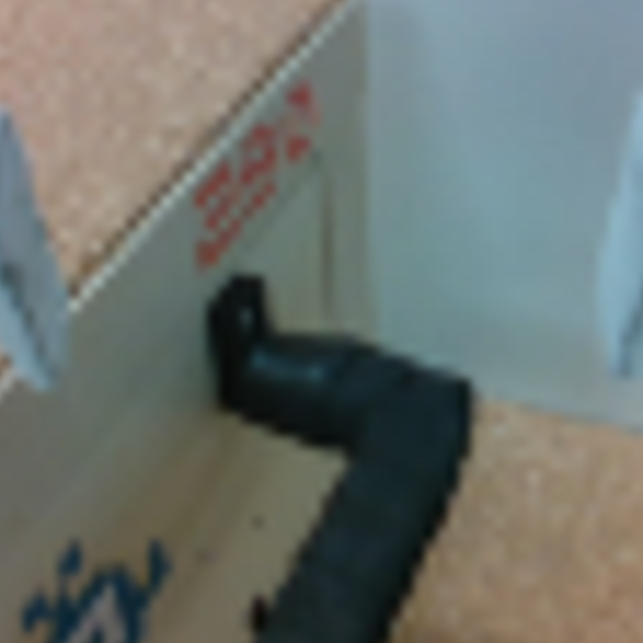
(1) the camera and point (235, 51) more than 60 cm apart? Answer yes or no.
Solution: no
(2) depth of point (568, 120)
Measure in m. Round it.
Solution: about 0.48 m
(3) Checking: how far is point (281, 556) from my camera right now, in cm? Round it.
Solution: about 42 cm
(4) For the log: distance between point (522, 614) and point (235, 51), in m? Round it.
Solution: about 0.24 m
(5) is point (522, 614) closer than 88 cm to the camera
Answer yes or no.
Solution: yes
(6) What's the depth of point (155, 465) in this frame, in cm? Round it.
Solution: about 33 cm
